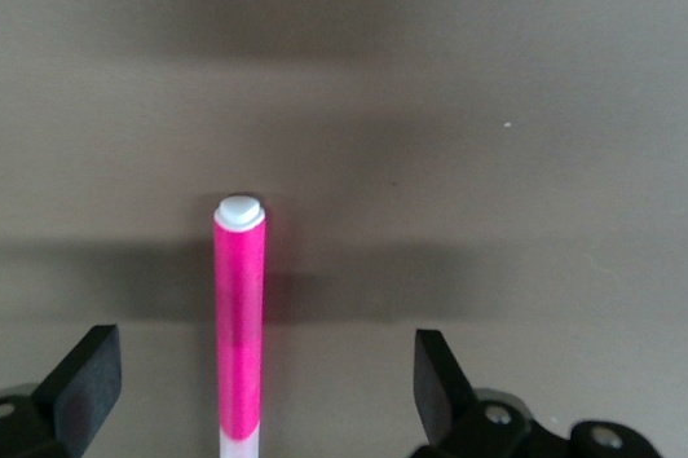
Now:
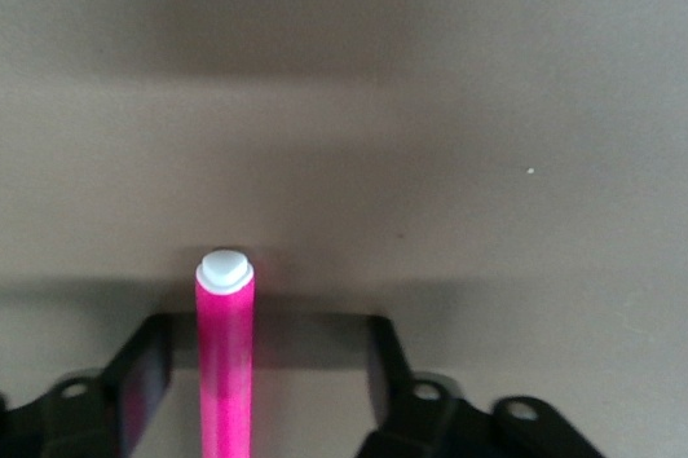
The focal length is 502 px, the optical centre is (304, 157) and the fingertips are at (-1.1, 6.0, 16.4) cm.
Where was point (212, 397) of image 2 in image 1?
[227, 343]
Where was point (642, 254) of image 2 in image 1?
[609, 205]
